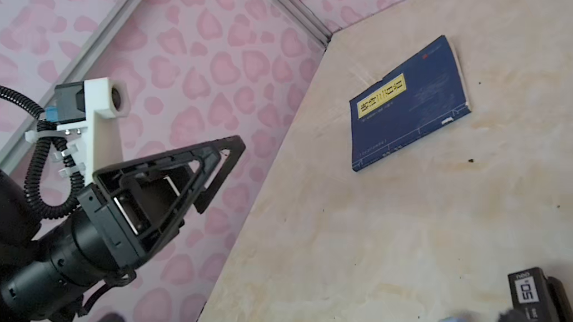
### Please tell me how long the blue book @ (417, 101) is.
Best guess, 7.1 in.

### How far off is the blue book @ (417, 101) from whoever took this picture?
I'd estimate 20.4 in.

